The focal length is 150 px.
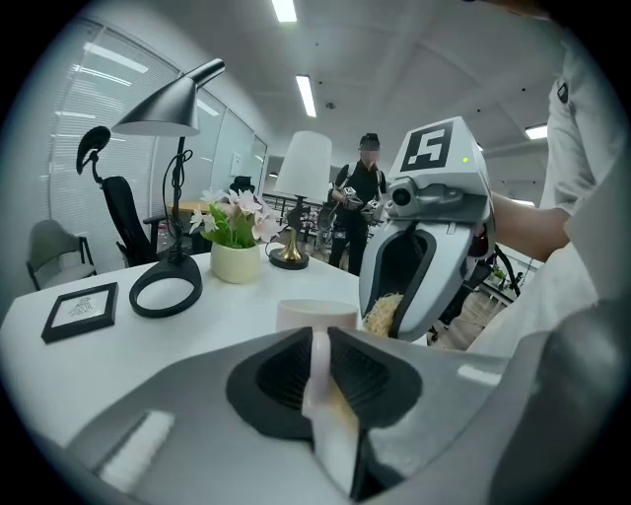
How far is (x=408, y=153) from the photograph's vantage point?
117 millimetres

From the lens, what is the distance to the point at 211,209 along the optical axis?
0.877ft

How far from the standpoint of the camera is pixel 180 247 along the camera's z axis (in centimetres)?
28.4

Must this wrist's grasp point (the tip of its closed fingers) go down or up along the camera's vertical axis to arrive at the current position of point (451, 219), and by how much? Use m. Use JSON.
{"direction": "up", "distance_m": 0.080}

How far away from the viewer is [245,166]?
269.1cm

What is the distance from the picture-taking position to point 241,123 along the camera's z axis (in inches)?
80.55

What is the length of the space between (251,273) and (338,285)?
0.744 ft

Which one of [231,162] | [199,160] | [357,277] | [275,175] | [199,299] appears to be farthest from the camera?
[275,175]

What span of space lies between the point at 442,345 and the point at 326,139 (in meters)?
2.042

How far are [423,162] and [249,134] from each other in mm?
3629

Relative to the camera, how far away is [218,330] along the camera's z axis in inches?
7.10

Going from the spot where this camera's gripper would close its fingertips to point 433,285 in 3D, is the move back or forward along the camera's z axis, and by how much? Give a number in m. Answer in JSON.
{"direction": "back", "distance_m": 0.028}

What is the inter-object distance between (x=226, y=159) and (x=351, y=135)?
105.96 inches

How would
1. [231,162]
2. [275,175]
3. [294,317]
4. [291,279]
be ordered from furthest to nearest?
[275,175] > [231,162] > [291,279] > [294,317]

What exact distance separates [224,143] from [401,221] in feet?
9.784

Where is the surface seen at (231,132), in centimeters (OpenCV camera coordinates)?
(-147.3, -209.0, 192.8)

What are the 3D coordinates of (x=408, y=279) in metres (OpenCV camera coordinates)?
(0.091, 0.026, 0.133)

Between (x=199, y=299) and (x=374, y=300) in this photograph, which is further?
(x=199, y=299)

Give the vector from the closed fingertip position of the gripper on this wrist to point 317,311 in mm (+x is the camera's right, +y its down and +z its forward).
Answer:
(-7, -5, 11)

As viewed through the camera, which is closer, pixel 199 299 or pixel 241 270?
pixel 199 299

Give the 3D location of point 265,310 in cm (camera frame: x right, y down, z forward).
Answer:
(-9.2, 10.2, 25.1)

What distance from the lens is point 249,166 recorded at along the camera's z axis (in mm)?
2869

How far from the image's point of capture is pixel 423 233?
0.358 feet

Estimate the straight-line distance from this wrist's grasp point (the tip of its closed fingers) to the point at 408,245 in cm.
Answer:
10.2

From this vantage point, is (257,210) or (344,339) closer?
(344,339)

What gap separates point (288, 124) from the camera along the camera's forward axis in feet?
9.774

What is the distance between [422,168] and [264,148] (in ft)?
14.037
